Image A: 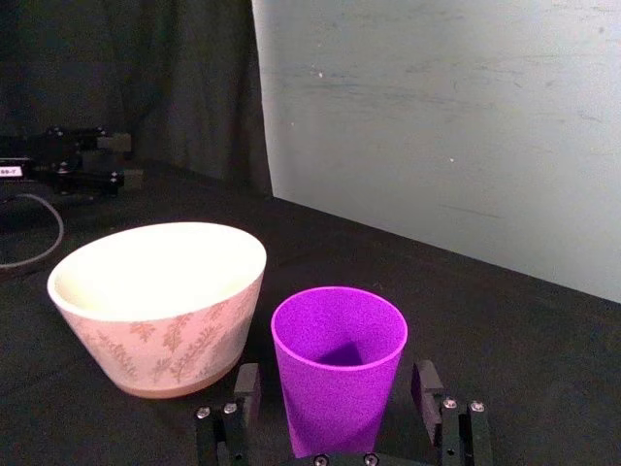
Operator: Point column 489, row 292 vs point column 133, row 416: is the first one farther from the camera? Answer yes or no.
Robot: yes
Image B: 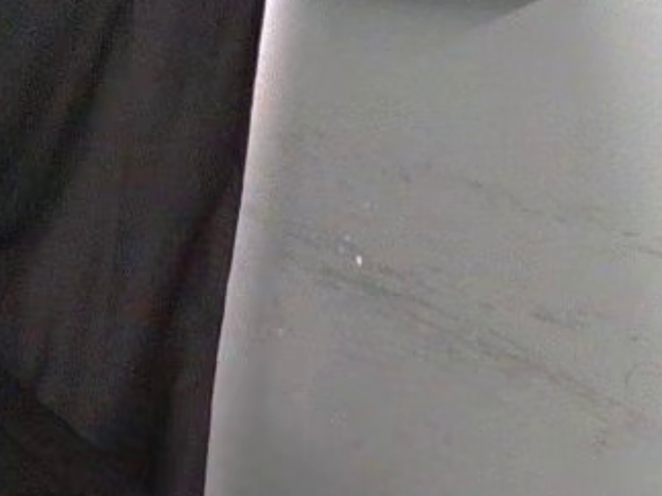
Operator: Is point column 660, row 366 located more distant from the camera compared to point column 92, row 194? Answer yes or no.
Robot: no
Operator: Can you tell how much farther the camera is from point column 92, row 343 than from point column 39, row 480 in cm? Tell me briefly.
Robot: Close to 30.2 cm.
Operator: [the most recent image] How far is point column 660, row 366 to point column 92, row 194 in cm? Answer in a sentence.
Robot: I'd say 59.1 cm.
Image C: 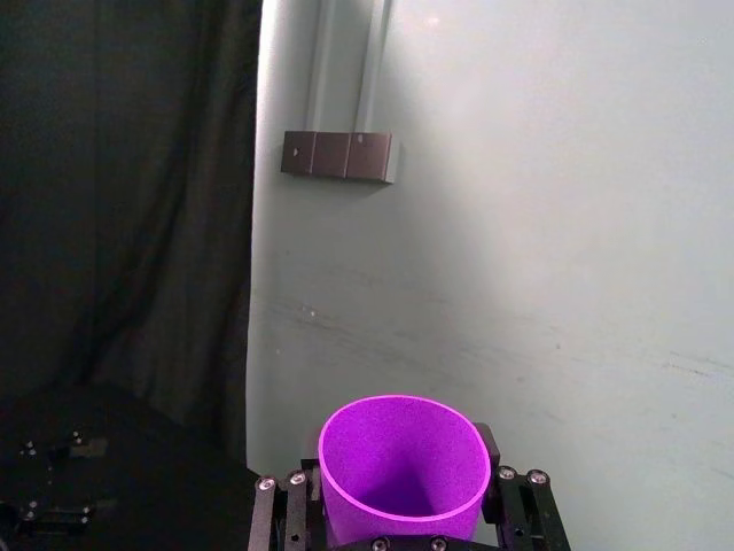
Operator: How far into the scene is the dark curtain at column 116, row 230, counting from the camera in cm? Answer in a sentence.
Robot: It's about 84.5 cm away.
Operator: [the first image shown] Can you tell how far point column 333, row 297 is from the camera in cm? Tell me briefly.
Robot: Close to 20.8 cm.
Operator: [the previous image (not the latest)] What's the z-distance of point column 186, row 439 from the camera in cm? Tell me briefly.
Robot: About 87.2 cm.
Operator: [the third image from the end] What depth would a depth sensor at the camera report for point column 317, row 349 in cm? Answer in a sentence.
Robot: It's about 21.5 cm away.
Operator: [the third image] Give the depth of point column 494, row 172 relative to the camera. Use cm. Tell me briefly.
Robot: About 75.6 cm.
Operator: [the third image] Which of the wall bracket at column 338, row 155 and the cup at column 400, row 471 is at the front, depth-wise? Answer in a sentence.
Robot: I'd say the cup.
